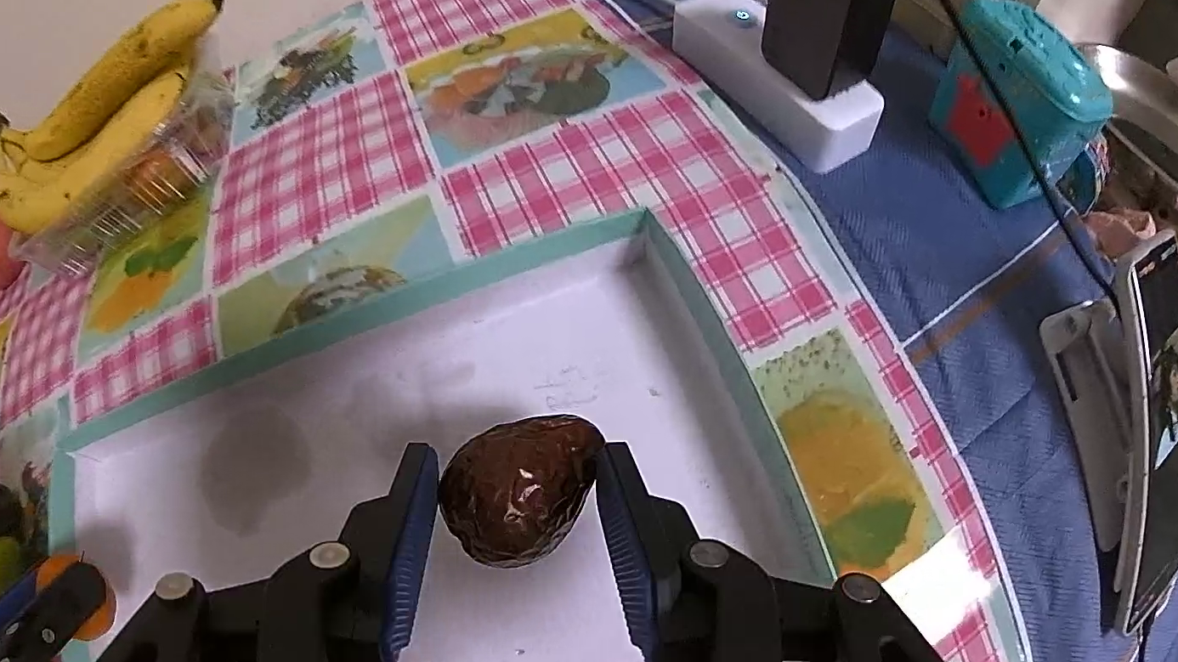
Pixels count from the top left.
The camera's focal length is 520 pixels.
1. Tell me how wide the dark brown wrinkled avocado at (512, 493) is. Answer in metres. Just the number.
0.032
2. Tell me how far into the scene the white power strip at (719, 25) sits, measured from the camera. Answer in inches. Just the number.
8.4
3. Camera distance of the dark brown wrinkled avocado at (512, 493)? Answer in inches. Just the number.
4.3
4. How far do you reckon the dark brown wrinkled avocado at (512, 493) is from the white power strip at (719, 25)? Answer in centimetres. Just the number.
23.5
